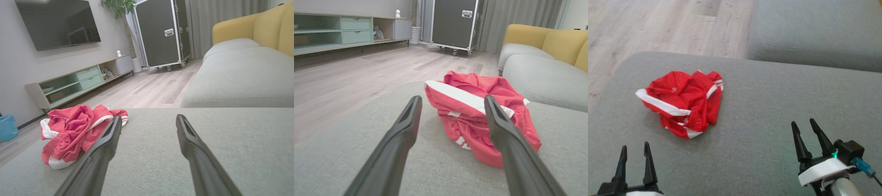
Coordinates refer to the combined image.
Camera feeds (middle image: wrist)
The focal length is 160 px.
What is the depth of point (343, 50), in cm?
214.3
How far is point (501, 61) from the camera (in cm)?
182.1
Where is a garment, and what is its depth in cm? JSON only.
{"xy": [471, 110], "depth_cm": 23.1}
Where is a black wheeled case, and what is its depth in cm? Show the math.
Position in the image: (456, 9)
Edge pixels: (432, 9), (478, 13)
Apparent span = sqrt((478 - 432)^2 + (13 - 9)^2) = 46 px
True span ≈ 74.3 cm
Distance = focal length * true span / apparent span = 160 * 74.3 / 46 = 258.4 cm
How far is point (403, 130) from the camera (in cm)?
7.5
